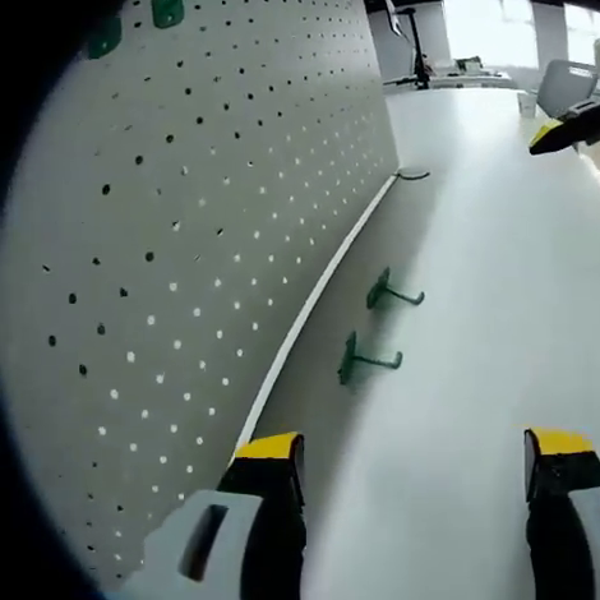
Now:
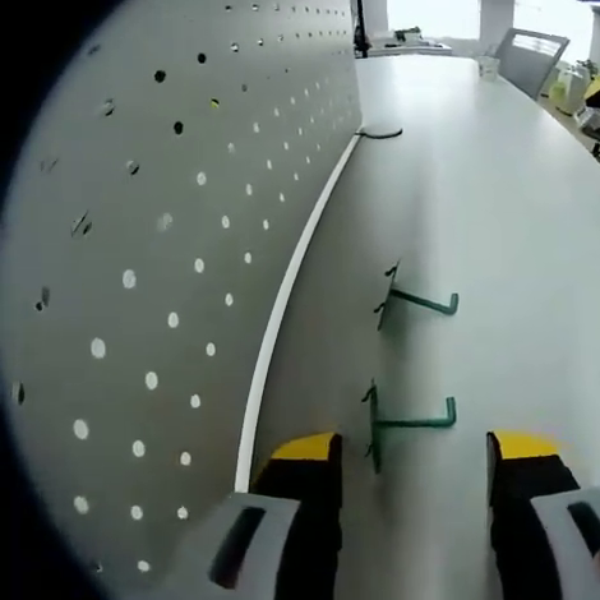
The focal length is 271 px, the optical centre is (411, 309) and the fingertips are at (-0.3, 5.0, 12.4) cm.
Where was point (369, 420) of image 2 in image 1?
[345, 355]
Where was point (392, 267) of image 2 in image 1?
[385, 269]
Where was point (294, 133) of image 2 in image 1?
[315, 174]
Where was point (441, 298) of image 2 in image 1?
[414, 294]
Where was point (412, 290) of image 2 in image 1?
[396, 288]
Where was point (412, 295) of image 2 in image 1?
[395, 291]
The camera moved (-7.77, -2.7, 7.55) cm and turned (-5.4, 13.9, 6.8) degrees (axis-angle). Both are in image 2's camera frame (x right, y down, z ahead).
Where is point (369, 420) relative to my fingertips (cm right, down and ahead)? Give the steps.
In image 1: (345, 355)
Lens distortion: small
Without the rotation = (345, 355) rotated by (5.4, -13.9, -6.8) degrees = (276, 344)
Parallax in x = 276 - 369 = -93 px
Pixels from centre = 276 - 411 = -135 px
Depth = (focal length · move right - pixels from centre · move ahead) / parallax = (271 · (-7.77) - (-135) · 7.55) / (-93) = (-2105.67 - (-1019.25)) / (-93) = -1086.42 / (-93) = 11.7 cm
Right of the camera ≈ -1.9 cm
Down from the camera ≈ 5.2 cm
From the fingertips = (right, down, depth) - fingertips = (-1.9, 5.2, 11.7) - (-0.3, 5.0, 12.4) = (-1.6, 0.2, -0.7) cm
Between the fingers? yes
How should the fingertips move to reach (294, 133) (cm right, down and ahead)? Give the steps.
In image 1: (315, 174)
Lens distortion: too large to triangulate
Depth ≈ 14.3 cm
Right of the camera ≈ -8.0 cm
Down from the camera ≈ -12.0 cm
From the fingertips = (right, down, depth) - fingertips = (-8.0, -12.0, 14.3) - (-0.3, 5.0, 12.4) = (-7.7, -17.0, 1.9) cm
Between the fingers? no
